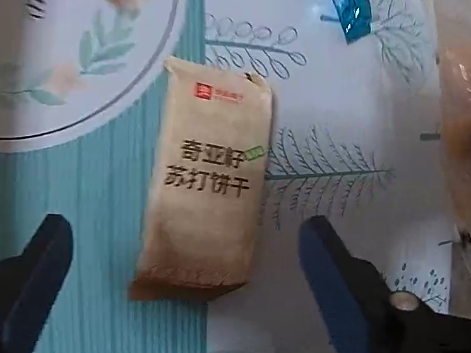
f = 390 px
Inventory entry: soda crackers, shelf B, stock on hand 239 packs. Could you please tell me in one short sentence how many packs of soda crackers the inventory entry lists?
The entry lists 239 packs of soda crackers.

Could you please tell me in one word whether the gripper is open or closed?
Open

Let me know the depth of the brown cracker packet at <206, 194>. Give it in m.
0.20 m

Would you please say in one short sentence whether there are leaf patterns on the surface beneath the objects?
Yes, the surface is decorated with leaf patterns.

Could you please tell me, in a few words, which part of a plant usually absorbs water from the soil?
The roots

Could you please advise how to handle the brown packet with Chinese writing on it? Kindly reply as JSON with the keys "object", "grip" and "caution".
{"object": "brown packet", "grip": "hold gently by its two long sides", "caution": "avoid squeezing hard, as the contents may crumble"}

